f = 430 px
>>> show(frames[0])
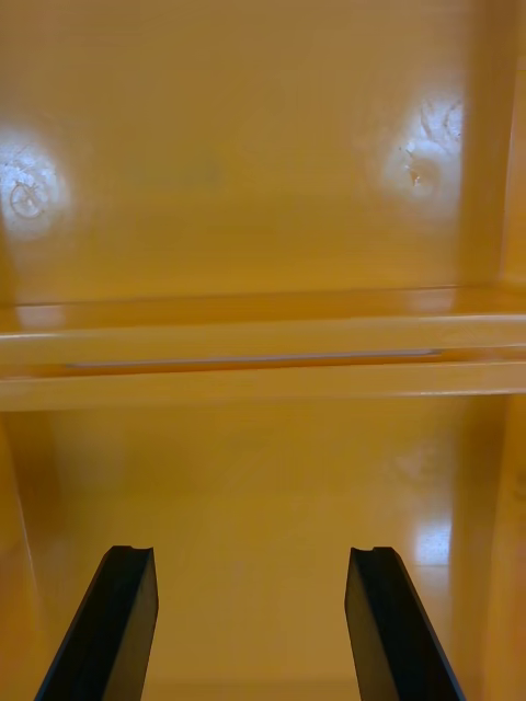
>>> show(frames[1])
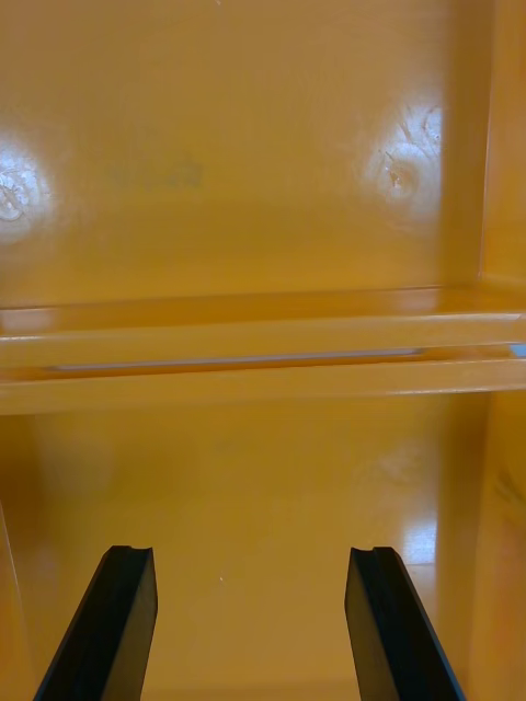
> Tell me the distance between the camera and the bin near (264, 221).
The bin near (264, 221) appears at a camera distance of 0.231 meters.
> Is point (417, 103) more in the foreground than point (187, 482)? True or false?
true
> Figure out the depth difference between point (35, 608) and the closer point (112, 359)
Point (35, 608) sits deeper in the scene than point (112, 359), by 0.099 meters.
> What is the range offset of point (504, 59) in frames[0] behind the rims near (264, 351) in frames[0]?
From the camera, point (504, 59) in frames[0] is more distant than the rims near (264, 351) in frames[0] by 0.031 meters.
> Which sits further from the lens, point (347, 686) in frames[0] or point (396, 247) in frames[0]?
Checking point (396, 247) in frames[0] against point (347, 686) in frames[0], the farther from the camera turns out to be point (347, 686) in frames[0].
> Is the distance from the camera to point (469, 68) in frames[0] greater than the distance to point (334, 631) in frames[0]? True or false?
false
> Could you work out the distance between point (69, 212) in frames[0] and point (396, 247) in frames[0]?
The estimated distance from point (396, 247) in frames[0] to point (69, 212) in frames[0] is 0.176 meters.
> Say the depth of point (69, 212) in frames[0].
Point (69, 212) in frames[0] lies at roughly 0.230 meters from the camera.
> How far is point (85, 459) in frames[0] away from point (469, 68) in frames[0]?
The Euclidean distance from point (85, 459) in frames[0] to point (469, 68) in frames[0] measures 0.299 meters.
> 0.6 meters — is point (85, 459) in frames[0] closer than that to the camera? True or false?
true
